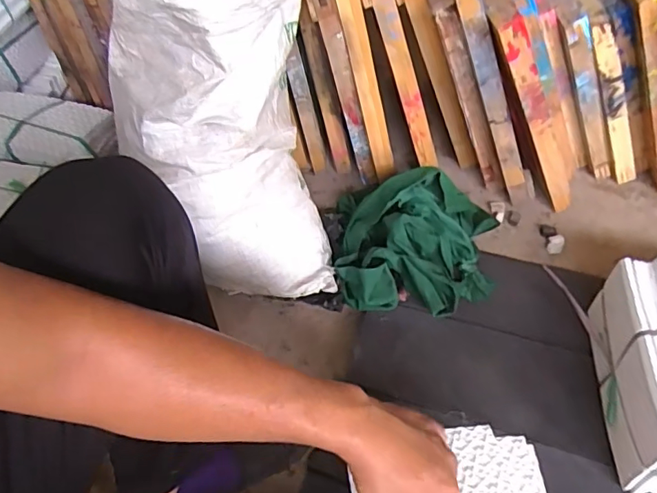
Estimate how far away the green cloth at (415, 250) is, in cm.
93.3
